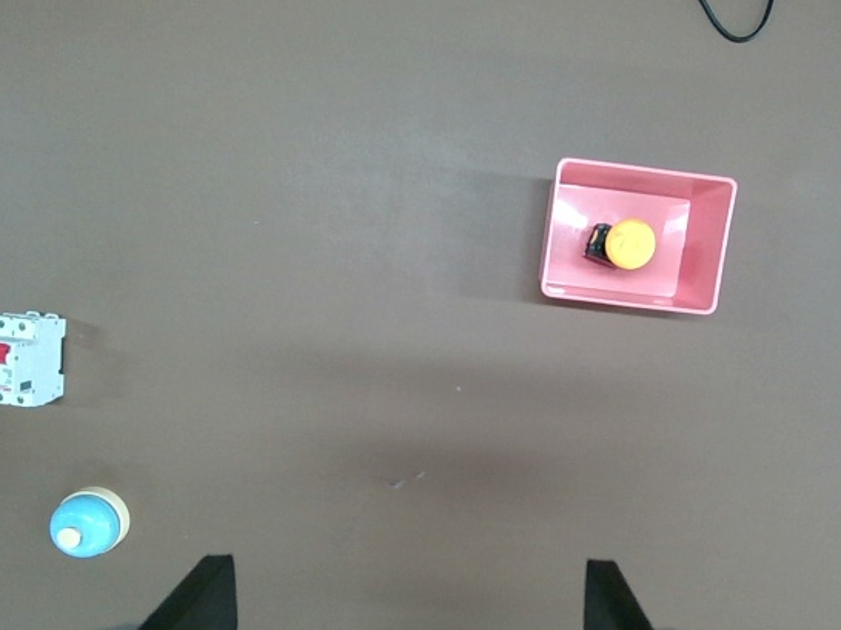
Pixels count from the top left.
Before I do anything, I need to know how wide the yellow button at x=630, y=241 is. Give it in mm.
39 mm
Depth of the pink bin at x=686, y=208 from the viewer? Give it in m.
0.537 m
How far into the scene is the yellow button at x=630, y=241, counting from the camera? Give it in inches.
18.2 in
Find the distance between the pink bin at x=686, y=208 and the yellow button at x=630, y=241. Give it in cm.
11.4 cm
